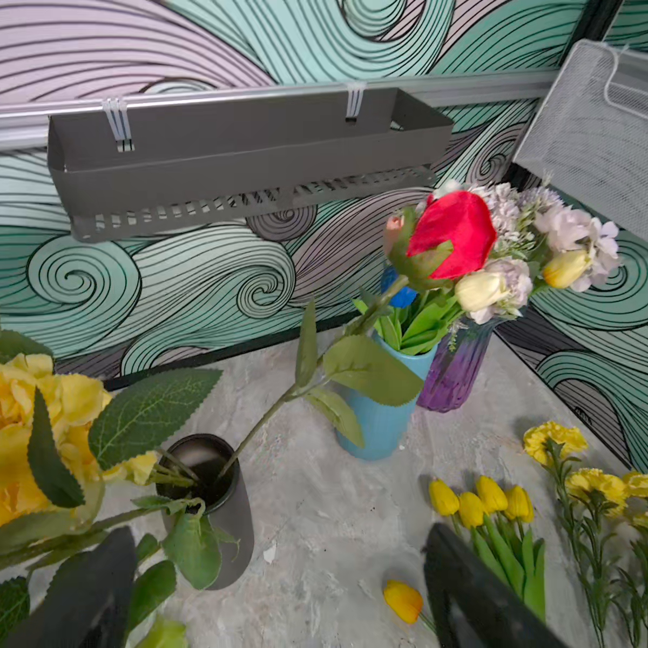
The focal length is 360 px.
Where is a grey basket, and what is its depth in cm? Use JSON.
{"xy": [201, 163], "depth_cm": 30.8}
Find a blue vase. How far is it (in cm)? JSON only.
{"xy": [384, 422], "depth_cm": 48.3}
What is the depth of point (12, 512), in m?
0.150
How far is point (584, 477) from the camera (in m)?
0.507
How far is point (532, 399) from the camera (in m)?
0.641
